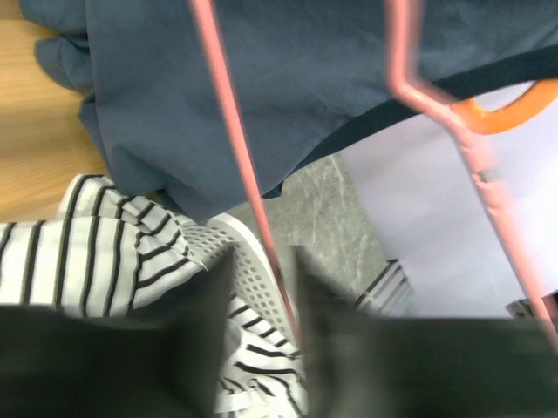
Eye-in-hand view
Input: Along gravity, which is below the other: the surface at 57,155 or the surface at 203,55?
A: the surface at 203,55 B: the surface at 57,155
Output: B
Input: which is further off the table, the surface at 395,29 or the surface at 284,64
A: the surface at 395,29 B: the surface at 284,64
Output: A
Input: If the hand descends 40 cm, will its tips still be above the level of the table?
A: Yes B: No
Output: B
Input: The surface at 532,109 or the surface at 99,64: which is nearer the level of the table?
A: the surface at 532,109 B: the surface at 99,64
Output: B
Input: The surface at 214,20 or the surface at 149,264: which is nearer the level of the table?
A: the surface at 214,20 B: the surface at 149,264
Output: B
